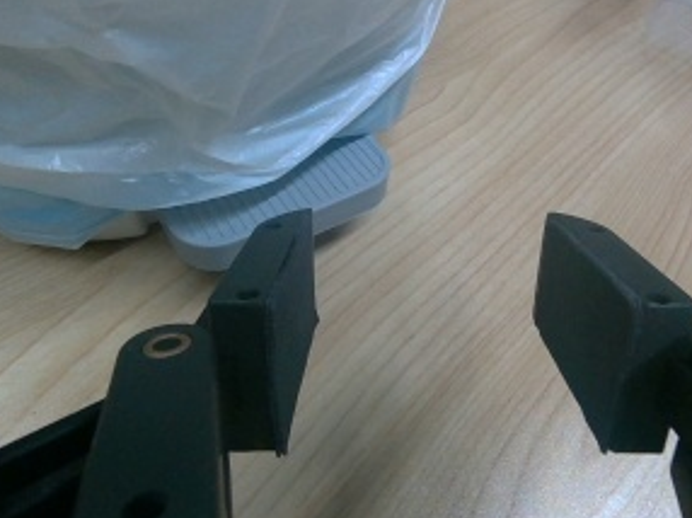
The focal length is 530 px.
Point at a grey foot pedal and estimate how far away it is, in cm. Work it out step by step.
Position in the image: (335, 185)
Opposite edges: (176, 249), (388, 161)
Span in the image = √((388 - 176)² + (249 - 161)²) = 230 px
Physical span ≈ 6.6 cm
Distance from the camera = focal length × physical span / span in the image = 530 × 6.6 / 230 = 15.2 cm
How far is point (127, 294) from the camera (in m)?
0.158
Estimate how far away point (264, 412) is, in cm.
7.7
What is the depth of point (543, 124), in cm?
23.3
